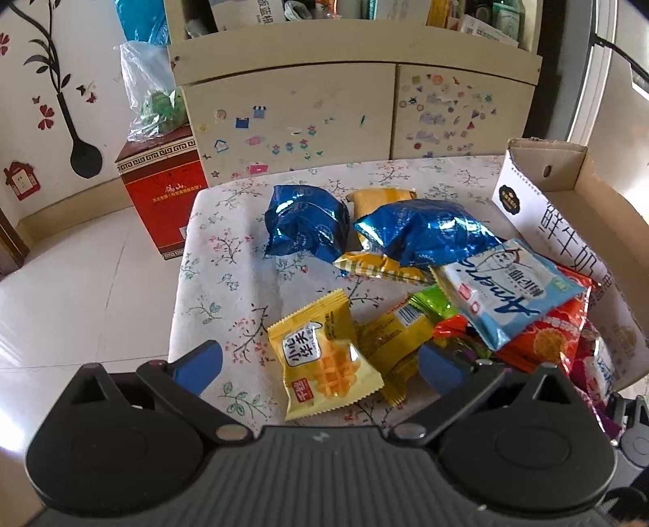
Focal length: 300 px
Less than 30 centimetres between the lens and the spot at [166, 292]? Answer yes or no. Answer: no
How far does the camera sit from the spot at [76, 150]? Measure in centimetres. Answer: 66.4 centimetres
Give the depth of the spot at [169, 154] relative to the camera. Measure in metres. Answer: 0.504 metres
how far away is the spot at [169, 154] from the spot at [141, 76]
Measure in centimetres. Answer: 19.2 centimetres
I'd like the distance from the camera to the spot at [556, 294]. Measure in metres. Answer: 0.134 metres
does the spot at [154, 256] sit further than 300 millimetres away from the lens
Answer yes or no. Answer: yes
